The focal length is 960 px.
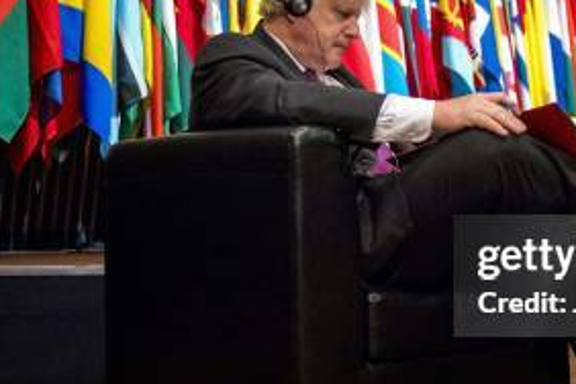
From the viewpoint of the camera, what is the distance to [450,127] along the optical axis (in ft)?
5.07

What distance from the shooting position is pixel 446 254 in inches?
62.0

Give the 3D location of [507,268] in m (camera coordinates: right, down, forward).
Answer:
(0.36, 0.13, 1.57)

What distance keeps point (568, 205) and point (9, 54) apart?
191cm

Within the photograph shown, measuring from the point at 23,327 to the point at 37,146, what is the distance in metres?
0.70

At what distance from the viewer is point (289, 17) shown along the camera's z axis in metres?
1.86

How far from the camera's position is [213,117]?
1656 mm

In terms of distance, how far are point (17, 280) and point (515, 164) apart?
152 centimetres

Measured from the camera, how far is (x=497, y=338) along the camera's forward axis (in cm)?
166

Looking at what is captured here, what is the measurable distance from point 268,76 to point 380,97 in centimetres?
19

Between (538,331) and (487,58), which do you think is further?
(487,58)

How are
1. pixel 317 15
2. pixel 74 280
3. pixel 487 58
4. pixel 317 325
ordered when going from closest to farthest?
1. pixel 317 325
2. pixel 317 15
3. pixel 74 280
4. pixel 487 58

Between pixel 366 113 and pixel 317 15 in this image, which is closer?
pixel 366 113

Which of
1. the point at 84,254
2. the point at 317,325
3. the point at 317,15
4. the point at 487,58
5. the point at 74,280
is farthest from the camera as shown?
the point at 487,58

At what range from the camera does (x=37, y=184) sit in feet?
11.2

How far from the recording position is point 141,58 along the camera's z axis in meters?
3.20

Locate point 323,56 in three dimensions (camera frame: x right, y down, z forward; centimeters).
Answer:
(7, -27, 188)

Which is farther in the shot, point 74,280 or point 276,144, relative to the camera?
point 74,280

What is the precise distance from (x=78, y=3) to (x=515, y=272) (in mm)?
1961

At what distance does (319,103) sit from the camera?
1551 millimetres

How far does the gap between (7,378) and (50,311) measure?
215mm

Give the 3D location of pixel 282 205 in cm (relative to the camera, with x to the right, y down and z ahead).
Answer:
(-1, 2, 143)

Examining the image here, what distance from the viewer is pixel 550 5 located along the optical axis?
194 inches
